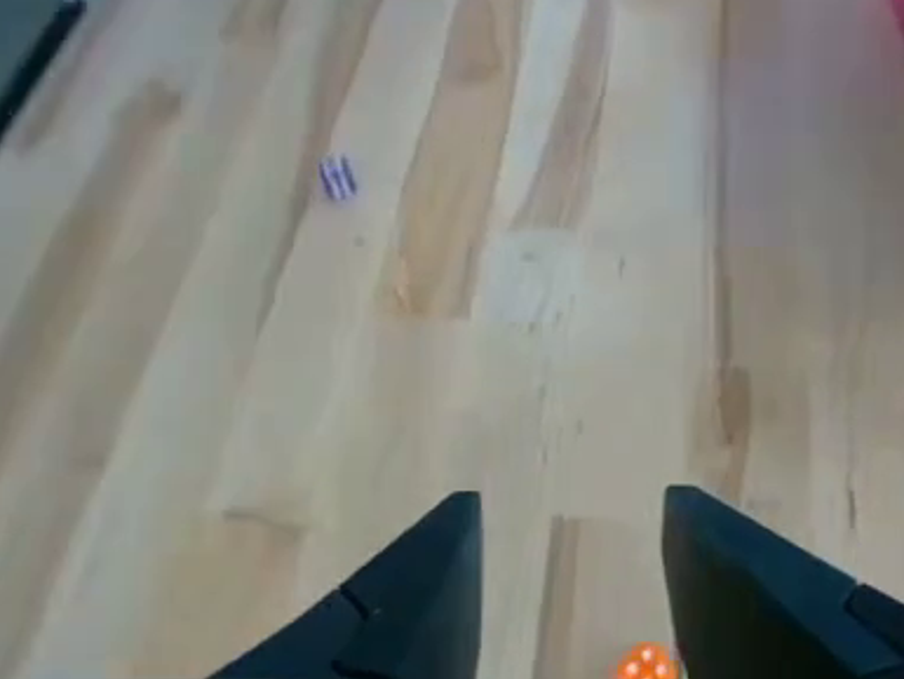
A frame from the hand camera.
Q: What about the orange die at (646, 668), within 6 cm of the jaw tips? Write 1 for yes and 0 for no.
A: 0
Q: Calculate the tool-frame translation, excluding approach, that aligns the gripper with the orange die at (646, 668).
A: right 3.1 cm and down 10.5 cm
